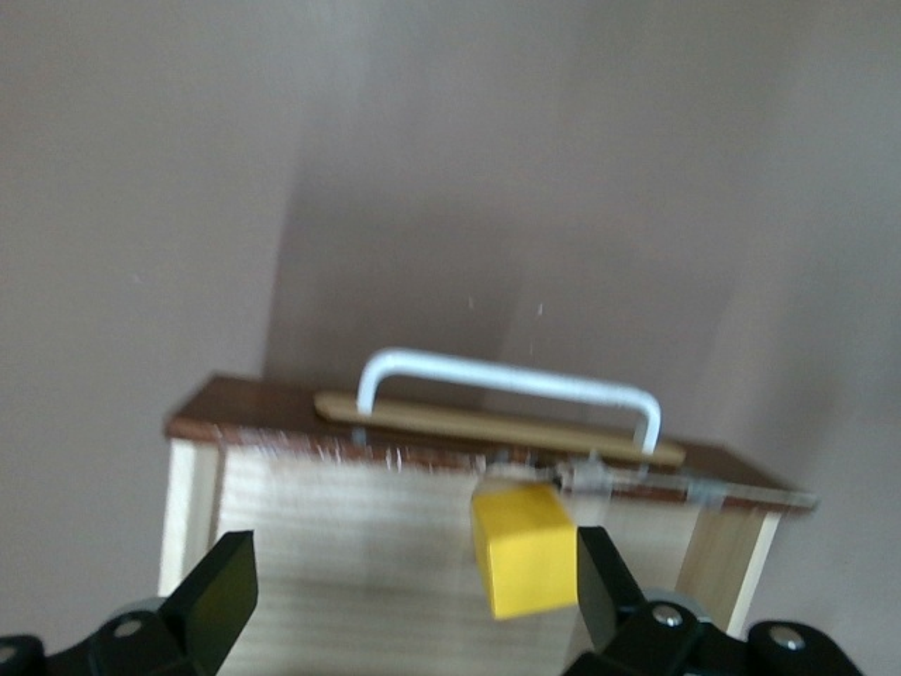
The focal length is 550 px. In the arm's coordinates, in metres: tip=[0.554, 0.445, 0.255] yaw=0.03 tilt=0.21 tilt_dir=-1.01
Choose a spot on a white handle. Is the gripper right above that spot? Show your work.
White handle: at (396, 359)
Spot straight below the gripper: (398, 320)
Error right in the image ≈ -0.003 m
Error up in the image ≈ 0.018 m (measured parallel to the ground, though from here the point appears below the landing spot)
Image right, in the arm's axes = (cos(yaw), sin(yaw)) = (cos(0.03), sin(0.03)) = (1.000, 0.030)
Image up, in the arm's axes = (-sin(yaw), cos(yaw)) = (-0.030, 1.000)
Move = error right · image right + error up · image up = -0.003 · (1.000, 0.030) + 0.018 · (-0.030, 1.000) = (-0.004, 0.018) m
Target = tip + move = (0.554, 0.445) + (-0.004, 0.018) = (0.550, 0.463) m
Distance to move = √((-0.004)² + 0.018²) = 0.018 m
Lined up (within 0.02 m)? 0.018 < 0.02, so yes
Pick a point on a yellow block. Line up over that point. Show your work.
Yellow block: at (524, 531)
Spot straight below the gripper: (398, 320)
Error right in the image ≈ 0.058 m
Error up in the image ≈ -0.072 m
Image right, in the arm's axes = (cos(yaw), sin(yaw)) = (cos(0.03), sin(0.03)) = (1.000, 0.030)
Image up, in the arm's axes = (-sin(yaw), cos(yaw)) = (-0.030, 1.000)
Move = error right · image right + error up · image up = 0.058 · (1.000, 0.030) + (-0.072) · (-0.030, 1.000) = (0.060, -0.070) m
Target = tip + move = (0.554, 0.445) + (0.060, -0.070) = (0.614, 0.375) m
Distance to move = √(0.060² + (-0.070)²) = 0.092 m
Already lined up (within 0.02 m)? 0.092 ≥ 0.02, so no
